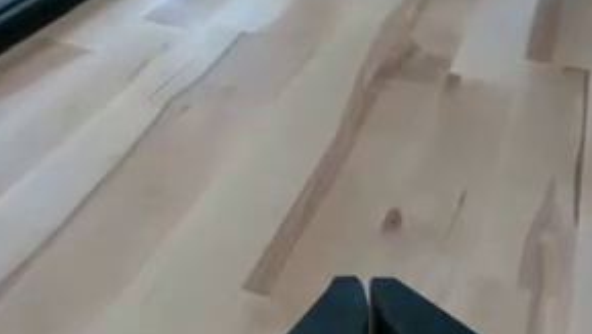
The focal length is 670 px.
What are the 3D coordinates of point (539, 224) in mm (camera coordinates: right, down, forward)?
(116, 27, 313)

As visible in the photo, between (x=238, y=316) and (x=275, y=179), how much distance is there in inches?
3.51

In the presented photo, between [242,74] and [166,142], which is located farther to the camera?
[242,74]

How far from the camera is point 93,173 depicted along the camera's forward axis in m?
0.335

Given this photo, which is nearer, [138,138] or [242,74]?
[138,138]

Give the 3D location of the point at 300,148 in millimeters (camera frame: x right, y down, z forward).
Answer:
(2, -10, 357)

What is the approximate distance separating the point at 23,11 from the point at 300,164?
235mm

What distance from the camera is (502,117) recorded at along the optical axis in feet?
1.271

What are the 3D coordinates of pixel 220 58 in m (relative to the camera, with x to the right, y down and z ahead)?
(-0.049, -0.070, 0.434)

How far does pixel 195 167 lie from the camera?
34.3 centimetres

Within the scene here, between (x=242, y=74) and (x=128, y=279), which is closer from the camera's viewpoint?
(x=128, y=279)

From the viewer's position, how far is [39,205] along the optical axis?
0.314 meters

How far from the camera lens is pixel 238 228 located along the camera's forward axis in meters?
0.306

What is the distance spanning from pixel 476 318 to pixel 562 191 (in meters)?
0.104

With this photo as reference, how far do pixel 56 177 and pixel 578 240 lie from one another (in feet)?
0.833

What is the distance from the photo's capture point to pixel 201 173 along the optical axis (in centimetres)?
33.8

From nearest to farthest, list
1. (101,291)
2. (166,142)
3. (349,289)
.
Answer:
(349,289) → (101,291) → (166,142)

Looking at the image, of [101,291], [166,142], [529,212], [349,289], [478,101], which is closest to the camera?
[349,289]

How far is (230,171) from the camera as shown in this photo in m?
0.340

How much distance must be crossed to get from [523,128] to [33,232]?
0.874 ft

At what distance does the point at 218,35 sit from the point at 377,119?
0.468 ft

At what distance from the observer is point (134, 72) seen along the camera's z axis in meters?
0.416

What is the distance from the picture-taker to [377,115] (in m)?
0.385
